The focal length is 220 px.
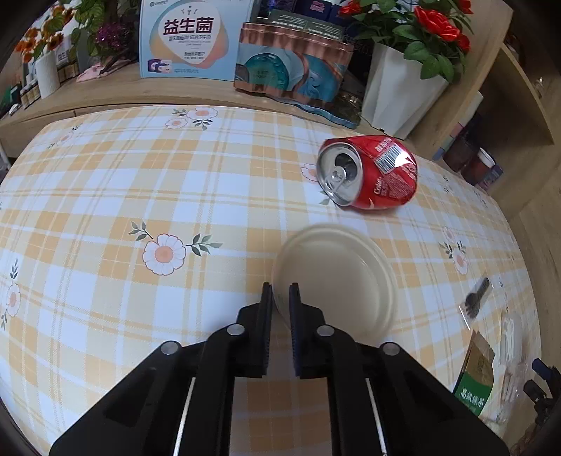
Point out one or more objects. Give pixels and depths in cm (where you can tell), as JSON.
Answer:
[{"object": "cream round lid", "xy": [337, 281], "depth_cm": 14.8}, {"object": "wooden shelf", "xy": [105, 91]}, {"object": "crushed red cola can", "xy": [368, 172], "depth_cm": 14.8}, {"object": "white flower pot", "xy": [396, 91], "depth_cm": 30.3}]

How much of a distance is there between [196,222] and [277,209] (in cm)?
6.4

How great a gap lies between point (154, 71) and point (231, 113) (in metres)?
0.353

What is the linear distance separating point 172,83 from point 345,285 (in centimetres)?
50.2

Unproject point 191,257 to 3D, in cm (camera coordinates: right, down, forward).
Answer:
(-5.7, 1.6, 13.3)

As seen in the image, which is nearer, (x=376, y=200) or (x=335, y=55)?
(x=376, y=200)

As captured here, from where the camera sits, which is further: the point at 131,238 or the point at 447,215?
the point at 447,215

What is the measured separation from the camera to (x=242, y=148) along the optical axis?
0.673 ft

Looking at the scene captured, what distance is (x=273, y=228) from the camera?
0.525 feet

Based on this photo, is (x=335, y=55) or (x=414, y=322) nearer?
(x=414, y=322)

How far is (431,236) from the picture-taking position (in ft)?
0.671

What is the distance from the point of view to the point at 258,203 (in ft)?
0.558

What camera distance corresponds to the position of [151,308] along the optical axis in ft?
0.355

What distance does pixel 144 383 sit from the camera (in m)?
0.047

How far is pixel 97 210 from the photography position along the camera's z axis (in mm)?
130

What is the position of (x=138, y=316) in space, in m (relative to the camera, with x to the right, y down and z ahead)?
(-0.085, 0.051, 0.103)

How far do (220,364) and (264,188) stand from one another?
146 millimetres

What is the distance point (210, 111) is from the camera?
0.237 meters
